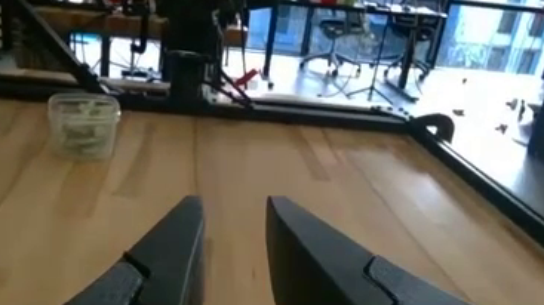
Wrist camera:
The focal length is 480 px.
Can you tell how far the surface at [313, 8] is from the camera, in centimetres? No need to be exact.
438 cm from the camera.
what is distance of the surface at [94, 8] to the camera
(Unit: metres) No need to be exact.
Looks like 1.65 m.
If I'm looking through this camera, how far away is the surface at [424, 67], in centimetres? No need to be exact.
I'd estimate 484 cm.
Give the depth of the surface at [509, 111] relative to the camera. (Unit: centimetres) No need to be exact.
Approximately 433 cm.
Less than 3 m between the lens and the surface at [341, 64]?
no
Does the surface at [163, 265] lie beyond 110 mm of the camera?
no
